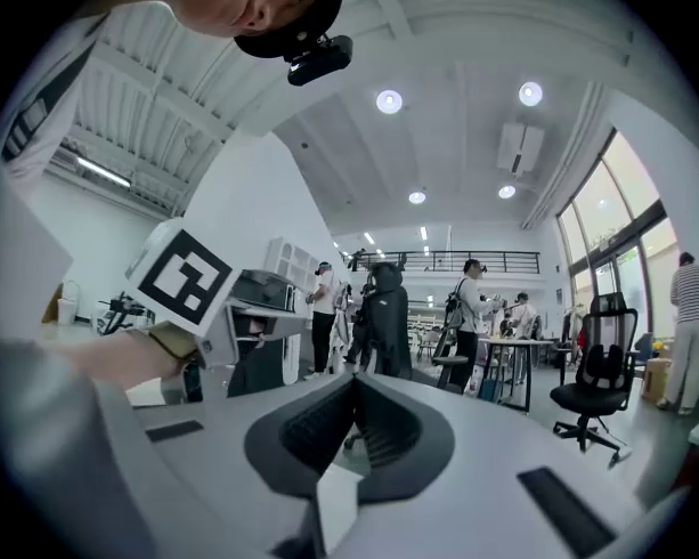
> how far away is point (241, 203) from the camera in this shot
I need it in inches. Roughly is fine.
76
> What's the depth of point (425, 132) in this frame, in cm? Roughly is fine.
371
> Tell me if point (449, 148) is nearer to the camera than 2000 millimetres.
No
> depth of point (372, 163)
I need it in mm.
5188
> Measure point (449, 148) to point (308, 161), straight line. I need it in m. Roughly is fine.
4.58
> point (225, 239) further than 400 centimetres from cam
No
